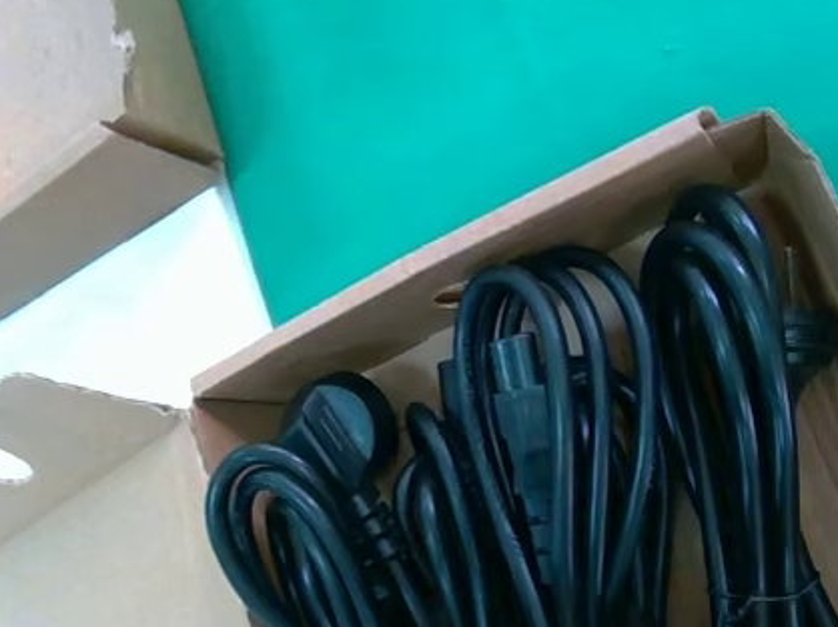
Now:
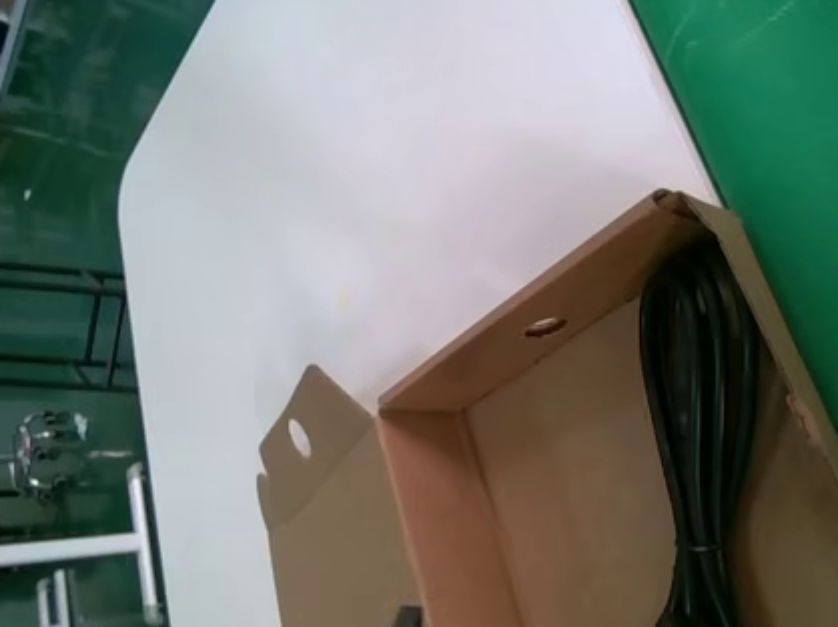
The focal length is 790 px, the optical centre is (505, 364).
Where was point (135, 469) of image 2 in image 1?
out of view
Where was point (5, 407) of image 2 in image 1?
out of view
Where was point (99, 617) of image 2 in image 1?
out of view
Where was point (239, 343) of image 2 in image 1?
out of view
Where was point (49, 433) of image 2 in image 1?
out of view
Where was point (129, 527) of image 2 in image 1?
out of view
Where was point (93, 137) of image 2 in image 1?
out of view
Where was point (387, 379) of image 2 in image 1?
out of view
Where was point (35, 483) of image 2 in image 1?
out of view
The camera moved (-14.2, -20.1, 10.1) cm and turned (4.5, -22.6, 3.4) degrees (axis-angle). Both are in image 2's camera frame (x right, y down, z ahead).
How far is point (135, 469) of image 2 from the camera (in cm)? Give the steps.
In image 1: out of view, so can't triangulate
Depth ≈ 275.0 cm
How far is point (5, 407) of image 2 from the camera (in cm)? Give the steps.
In image 1: out of view, so can't triangulate
Depth ≈ 380.3 cm
